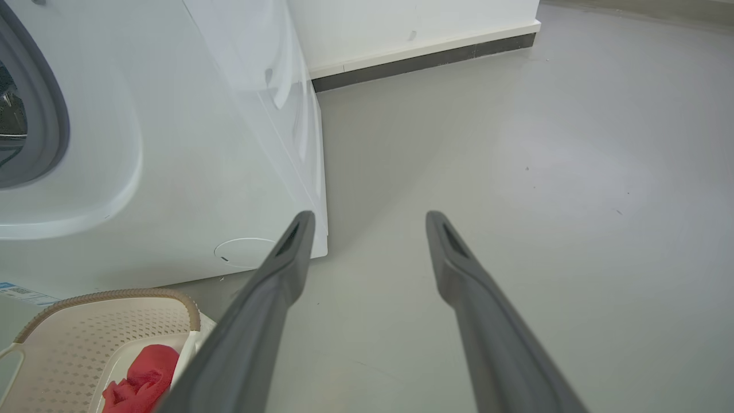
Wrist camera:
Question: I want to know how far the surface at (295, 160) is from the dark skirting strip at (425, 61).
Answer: The distance from the surface at (295, 160) to the dark skirting strip at (425, 61) is 25.5 inches.

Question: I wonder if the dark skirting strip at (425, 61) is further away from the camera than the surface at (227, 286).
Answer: Yes.

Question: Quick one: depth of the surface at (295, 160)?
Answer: Along the camera's viewing axis, the surface at (295, 160) is 16.0 inches out.

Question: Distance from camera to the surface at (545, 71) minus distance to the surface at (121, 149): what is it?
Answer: The depth gap between the surface at (121, 149) and the farther surface at (545, 71) is 18.9 inches.

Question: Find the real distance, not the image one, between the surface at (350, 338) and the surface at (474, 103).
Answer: Straight-line distance, the surface at (350, 338) to the surface at (474, 103): 25.3 inches.

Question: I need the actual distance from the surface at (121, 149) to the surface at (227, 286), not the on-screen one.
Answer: The straight-line distance between the surface at (121, 149) and the surface at (227, 286) is 12.7 inches.

